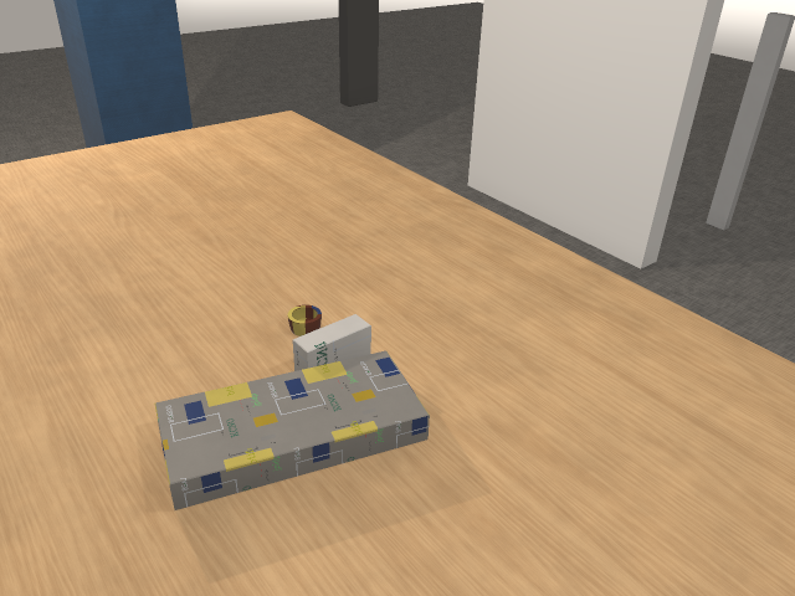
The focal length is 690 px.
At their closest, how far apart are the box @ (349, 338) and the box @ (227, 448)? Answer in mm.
6

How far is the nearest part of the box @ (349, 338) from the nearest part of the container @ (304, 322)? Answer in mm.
42

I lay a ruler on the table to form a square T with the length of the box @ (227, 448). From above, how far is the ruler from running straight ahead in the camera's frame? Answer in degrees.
23

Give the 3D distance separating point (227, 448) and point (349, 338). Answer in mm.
161

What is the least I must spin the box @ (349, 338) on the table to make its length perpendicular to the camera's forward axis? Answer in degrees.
39

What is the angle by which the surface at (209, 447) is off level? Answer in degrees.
0

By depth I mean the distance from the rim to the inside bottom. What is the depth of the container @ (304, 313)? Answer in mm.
13

